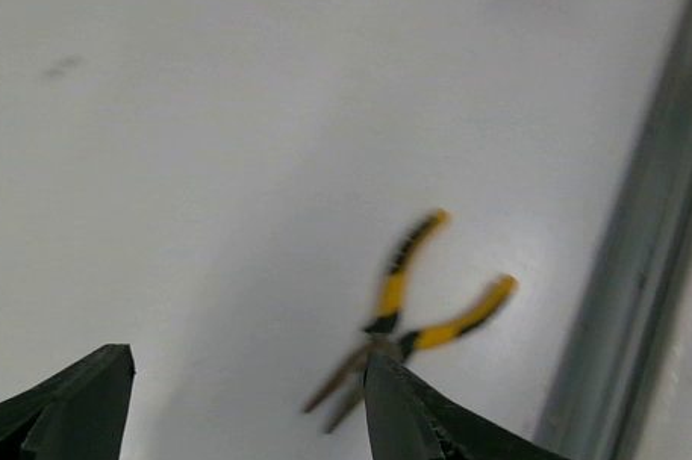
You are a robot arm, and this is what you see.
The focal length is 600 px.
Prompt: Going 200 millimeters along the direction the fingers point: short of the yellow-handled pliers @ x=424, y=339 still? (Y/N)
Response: N

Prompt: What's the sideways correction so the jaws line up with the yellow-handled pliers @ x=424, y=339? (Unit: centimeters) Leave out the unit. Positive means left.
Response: -10.9

